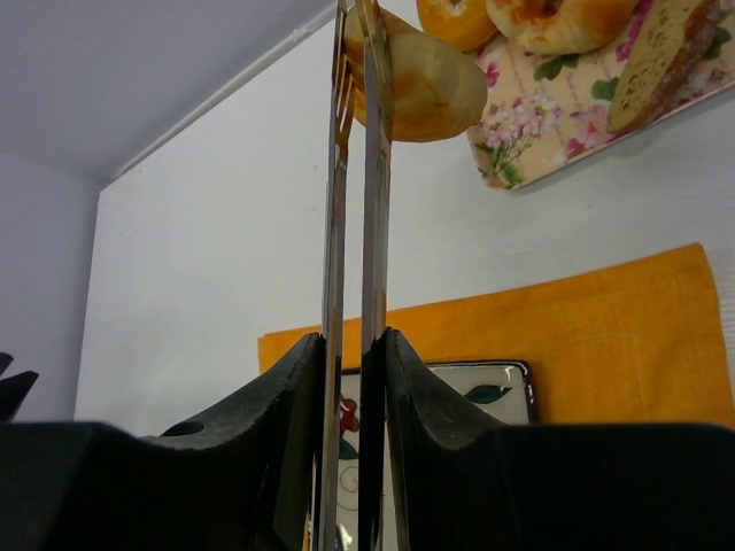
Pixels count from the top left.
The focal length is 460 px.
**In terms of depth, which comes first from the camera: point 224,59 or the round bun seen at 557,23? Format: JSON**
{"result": "round bun seen at 557,23"}

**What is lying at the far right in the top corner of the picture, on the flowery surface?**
It looks like a slice of bread with a brown crust.

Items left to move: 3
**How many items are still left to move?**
There are 3 items left to move.

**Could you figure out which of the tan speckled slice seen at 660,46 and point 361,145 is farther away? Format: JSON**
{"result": "point 361,145"}

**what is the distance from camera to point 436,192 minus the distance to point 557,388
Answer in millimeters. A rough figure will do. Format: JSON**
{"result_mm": 100}

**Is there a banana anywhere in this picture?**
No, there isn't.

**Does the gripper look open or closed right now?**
Closed around a piece of bread.

